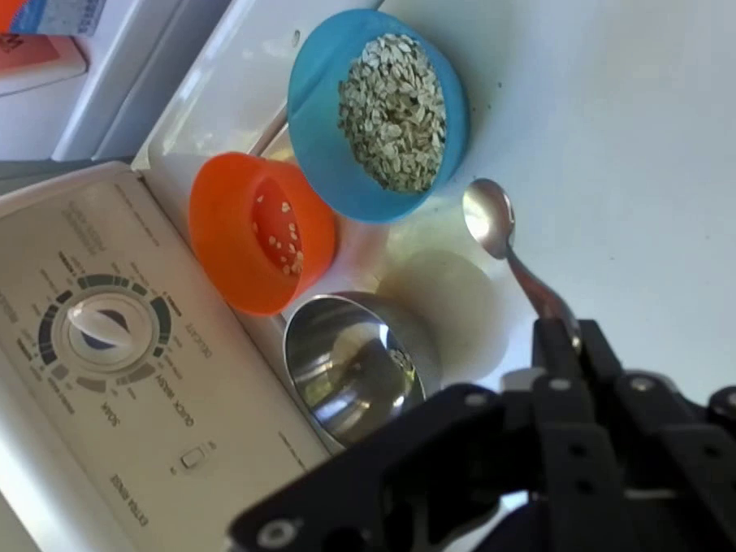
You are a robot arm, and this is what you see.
the blue bowl at (351, 192) grasp width:
0.117 meters.
